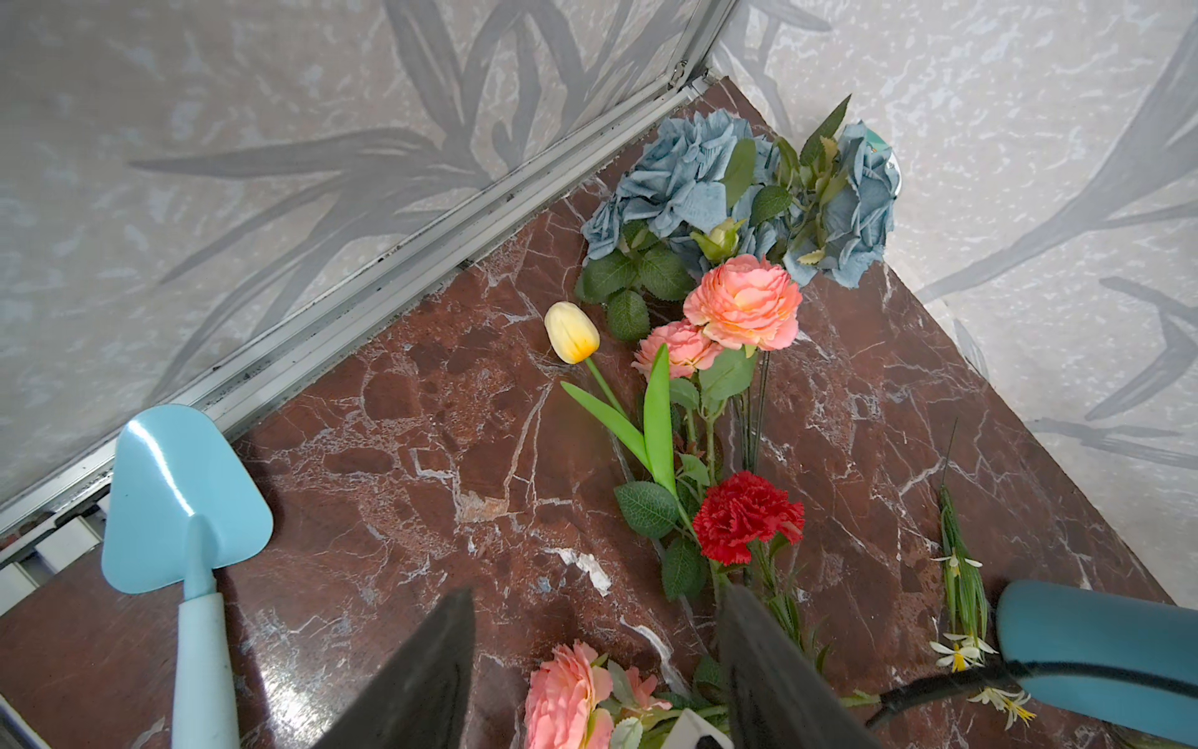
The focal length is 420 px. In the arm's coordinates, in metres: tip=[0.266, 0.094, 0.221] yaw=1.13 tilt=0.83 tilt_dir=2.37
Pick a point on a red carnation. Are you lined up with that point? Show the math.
Red carnation: pixel (749, 515)
Spot straight below the gripper: (491, 546)
Error right in the image ≈ 0.151 m
Error up in the image ≈ 0.018 m
Image right, in the arm's axes = (cos(yaw), sin(yaw)) = (cos(1.13), sin(1.13)) = (0.427, 0.904)
Image up, in the arm's axes = (-sin(yaw), cos(yaw)) = (-0.904, 0.427)
Move = error right * image right + error up * image up = 0.151 * (0.427, 0.904) + 0.018 * (-0.904, 0.427) = (0.048, 0.144) m
New position = tip + move = (0.266, 0.094) + (0.048, 0.144) = (0.314, 0.238) m
Length of the move = sqrt(0.048^2 + 0.144^2) = 0.152 m
Lined up (within 0.02 m)? 0.152 >= 0.02, so no
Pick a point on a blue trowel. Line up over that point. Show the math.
Blue trowel: pixel (185, 499)
Spot straight below the gripper: (491, 546)
Error right in the image ≈ -0.167 m
Error up in the image ≈ 0.028 m
Image right, in the arm's axes = (cos(yaw), sin(yaw)) = (cos(1.13), sin(1.13)) = (0.427, 0.904)
Image up, in the arm's axes = (-sin(yaw), cos(yaw)) = (-0.904, 0.427)
Move = error right * image right + error up * image up = -0.167 * (0.427, 0.904) + 0.028 * (-0.904, 0.427) = (-0.097, -0.139) m
New position = tip + move = (0.266, 0.094) + (-0.097, -0.139) = (0.169, -0.045) m
Length of the move = sqrt((-0.097)^2 + (-0.139)^2) = 0.169 m
Lined up before the move (within 0.02 m)? 0.169 >= 0.02, so no
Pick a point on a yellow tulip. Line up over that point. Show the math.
Yellow tulip: pixel (571, 332)
Spot straight below the gripper: (491, 546)
Error right in the image ≈ 0.045 m
Error up in the image ≈ 0.141 m
Image right, in the arm's axes = (cos(yaw), sin(yaw)) = (cos(1.13), sin(1.13)) = (0.427, 0.904)
Image up, in the arm's axes = (-sin(yaw), cos(yaw)) = (-0.904, 0.427)
Move = error right * image right + error up * image up = 0.045 * (0.427, 0.904) + 0.141 * (-0.904, 0.427) = (-0.108, 0.101) m
New position = tip + move = (0.266, 0.094) + (-0.108, 0.101) = (0.158, 0.195) m
Length of the move = sqrt((-0.108)^2 + 0.101^2) = 0.148 m
Lined up before the move (within 0.02 m)? 0.148 >= 0.02, so no
